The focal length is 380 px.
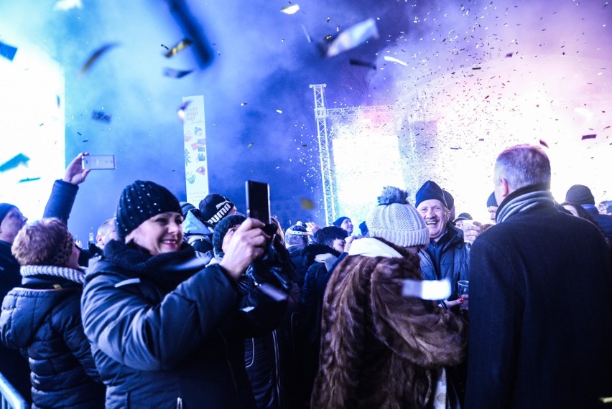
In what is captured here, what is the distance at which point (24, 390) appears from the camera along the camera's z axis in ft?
9.52

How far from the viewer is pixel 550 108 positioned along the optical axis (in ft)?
42.6

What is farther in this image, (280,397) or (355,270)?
(280,397)

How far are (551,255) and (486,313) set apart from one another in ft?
1.20

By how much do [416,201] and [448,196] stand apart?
2.83 ft

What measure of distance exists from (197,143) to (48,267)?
11390 mm

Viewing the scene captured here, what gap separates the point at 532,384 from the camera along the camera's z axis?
1.55 m

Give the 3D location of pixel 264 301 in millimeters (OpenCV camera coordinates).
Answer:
(-176, 415, 1610)

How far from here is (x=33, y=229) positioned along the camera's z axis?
2.26 metres

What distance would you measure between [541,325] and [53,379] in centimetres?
253

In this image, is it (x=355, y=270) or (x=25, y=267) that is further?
(x=25, y=267)

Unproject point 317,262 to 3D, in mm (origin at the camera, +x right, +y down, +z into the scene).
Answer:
(107, 523, 3418)

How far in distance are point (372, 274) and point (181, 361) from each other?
0.88 metres

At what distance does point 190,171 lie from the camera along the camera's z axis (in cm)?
1287

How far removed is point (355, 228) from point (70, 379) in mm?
14800

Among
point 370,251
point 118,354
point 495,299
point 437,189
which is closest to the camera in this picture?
point 118,354

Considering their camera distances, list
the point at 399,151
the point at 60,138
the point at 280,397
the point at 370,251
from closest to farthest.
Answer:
the point at 370,251 → the point at 280,397 → the point at 60,138 → the point at 399,151

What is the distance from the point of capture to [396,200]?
219cm

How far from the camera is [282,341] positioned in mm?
2941

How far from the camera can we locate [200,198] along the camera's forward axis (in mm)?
12844

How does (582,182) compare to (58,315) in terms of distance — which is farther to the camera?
(582,182)

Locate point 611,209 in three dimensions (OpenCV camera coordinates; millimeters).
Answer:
(4930, 87, 6094)

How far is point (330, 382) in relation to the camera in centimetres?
181
